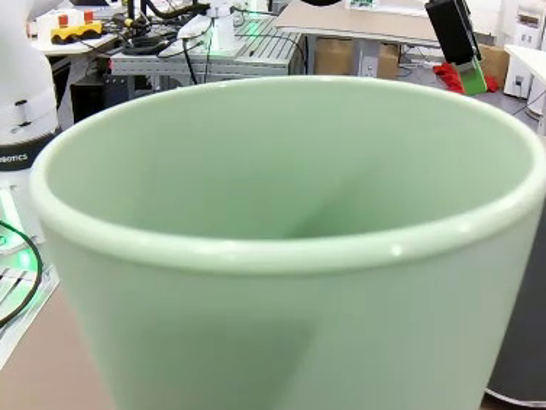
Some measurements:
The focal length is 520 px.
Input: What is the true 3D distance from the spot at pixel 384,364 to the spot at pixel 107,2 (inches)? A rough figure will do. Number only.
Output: 112
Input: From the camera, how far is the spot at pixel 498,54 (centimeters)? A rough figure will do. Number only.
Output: 406
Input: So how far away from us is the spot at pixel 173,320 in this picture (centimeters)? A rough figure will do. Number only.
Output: 6
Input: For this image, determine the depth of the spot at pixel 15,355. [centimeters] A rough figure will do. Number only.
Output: 33
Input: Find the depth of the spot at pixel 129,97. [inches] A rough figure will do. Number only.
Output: 70
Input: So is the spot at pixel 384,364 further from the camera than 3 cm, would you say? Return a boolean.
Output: true
